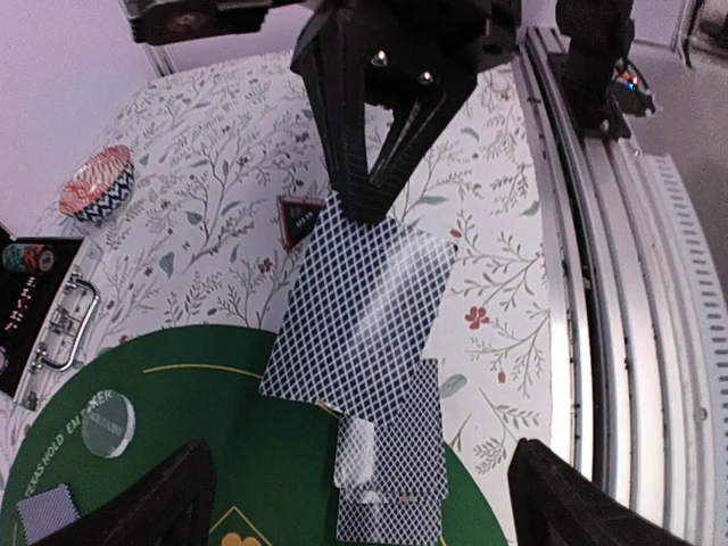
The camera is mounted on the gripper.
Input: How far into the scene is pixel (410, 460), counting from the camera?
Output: Around 206 mm.
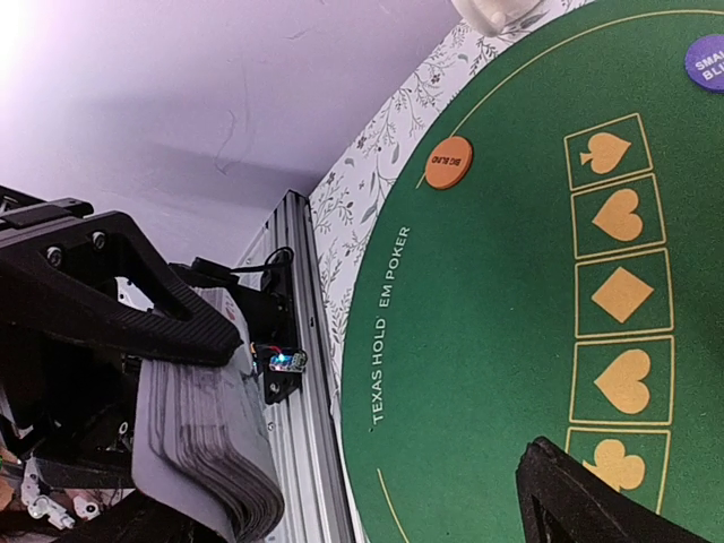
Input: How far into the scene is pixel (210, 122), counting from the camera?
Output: Around 479 mm.
